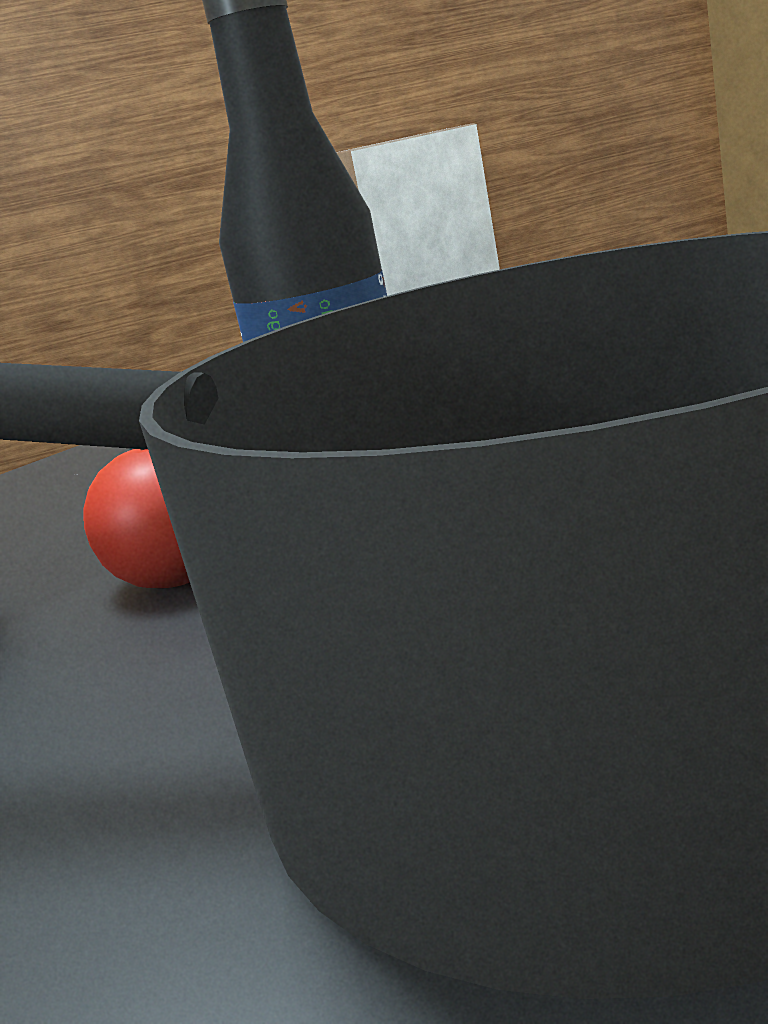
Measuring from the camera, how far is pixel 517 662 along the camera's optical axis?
0.18 metres

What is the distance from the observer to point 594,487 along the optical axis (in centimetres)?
16.5

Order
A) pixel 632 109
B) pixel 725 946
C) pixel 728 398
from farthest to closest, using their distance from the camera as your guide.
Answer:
pixel 632 109 → pixel 725 946 → pixel 728 398

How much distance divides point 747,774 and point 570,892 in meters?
0.04

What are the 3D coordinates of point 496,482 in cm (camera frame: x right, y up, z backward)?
(1.8, 0.5, -16.7)

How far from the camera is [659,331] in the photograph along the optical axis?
0.34 m

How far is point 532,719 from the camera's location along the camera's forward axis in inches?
7.20

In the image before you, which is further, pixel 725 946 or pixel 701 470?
pixel 725 946

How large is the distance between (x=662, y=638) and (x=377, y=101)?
2.82 metres

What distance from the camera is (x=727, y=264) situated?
32.1 centimetres

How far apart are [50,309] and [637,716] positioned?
8.857 feet

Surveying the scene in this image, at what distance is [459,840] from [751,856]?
0.05m

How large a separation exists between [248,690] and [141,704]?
14.7 cm

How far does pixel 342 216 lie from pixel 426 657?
245mm

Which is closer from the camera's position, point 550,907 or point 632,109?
point 550,907

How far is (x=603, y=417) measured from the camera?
0.36 m

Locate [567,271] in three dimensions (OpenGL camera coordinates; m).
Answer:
(0.060, 0.078, -0.344)

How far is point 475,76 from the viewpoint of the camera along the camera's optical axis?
283.2 cm

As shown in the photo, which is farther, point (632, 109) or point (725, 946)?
point (632, 109)

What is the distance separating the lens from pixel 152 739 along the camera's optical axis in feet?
1.10

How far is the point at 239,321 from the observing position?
412 mm

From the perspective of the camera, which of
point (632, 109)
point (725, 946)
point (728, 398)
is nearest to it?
point (728, 398)

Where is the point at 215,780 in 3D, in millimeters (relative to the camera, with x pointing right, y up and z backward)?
(-49, -78, -306)
